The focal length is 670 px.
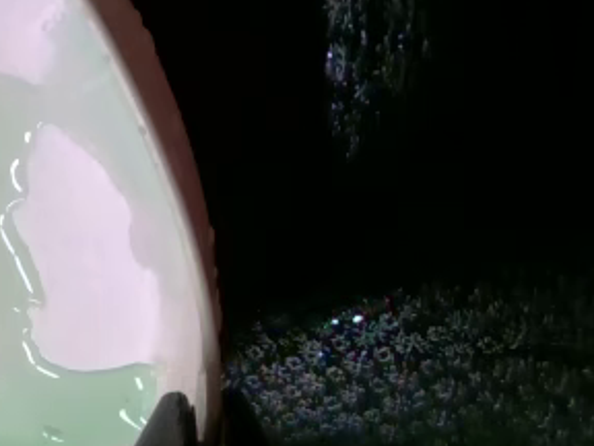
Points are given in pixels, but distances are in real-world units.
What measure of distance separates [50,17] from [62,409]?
6.9cm

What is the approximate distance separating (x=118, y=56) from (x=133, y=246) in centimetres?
2.7

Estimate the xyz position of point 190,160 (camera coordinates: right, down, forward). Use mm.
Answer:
(-14, -8, 88)

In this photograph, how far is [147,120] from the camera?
0.084 meters

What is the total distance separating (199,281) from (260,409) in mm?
37

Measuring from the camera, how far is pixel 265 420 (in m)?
0.116

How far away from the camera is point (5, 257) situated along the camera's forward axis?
0.103m

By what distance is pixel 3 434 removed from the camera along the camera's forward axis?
0.405 feet

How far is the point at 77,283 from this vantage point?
0.331 ft

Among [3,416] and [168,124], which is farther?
[3,416]

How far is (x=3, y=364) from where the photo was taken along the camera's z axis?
115 mm

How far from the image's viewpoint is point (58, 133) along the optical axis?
0.089 metres

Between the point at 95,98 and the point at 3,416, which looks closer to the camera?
the point at 95,98

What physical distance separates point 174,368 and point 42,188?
0.034 m

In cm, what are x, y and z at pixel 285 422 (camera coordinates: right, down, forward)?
(-0.2, 3.3, 11.4)

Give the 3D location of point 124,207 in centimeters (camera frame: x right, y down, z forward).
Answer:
(-2.4, -0.2, 9.1)

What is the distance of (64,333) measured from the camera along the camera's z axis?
0.107 meters

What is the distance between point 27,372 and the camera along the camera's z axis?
0.375 ft
